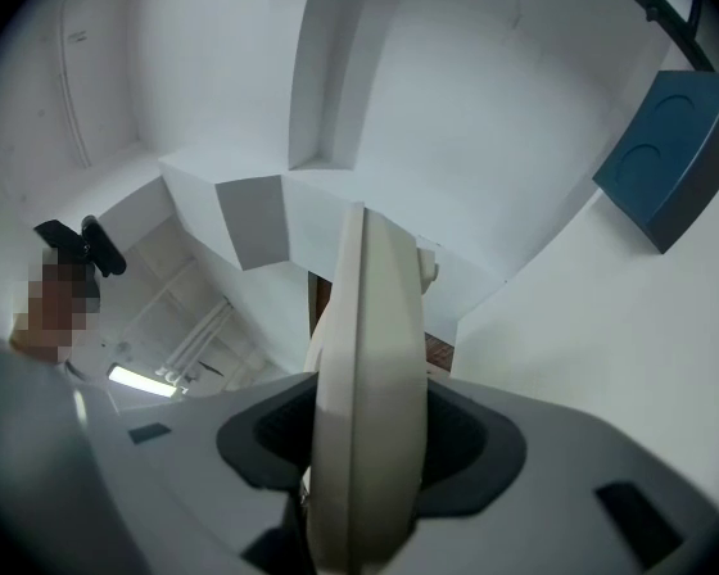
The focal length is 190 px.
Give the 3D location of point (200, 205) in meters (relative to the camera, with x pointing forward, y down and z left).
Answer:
(0.551, -0.283, 0.566)

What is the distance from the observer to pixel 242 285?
5.026ft

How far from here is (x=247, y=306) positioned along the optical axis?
74.75 inches

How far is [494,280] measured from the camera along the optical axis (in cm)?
44.7

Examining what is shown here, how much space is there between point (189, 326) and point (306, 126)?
2.754 metres

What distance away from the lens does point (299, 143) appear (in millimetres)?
477

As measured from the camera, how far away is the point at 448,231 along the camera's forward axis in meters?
0.494

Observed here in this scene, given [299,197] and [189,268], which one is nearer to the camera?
[299,197]

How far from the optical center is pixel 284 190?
53.8 cm

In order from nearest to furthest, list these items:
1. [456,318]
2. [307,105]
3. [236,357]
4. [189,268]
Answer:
[307,105] < [456,318] < [189,268] < [236,357]

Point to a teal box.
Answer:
[673, 152]

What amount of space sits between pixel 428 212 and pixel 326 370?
1.828ft

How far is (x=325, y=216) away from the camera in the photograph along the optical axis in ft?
1.793

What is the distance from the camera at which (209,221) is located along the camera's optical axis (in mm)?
593

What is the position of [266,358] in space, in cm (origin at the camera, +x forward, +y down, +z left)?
(419.4, 167.0, 217.4)

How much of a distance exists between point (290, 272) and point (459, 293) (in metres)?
0.817

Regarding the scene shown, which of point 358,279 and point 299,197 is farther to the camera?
point 299,197

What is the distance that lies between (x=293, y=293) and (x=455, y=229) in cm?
96.8
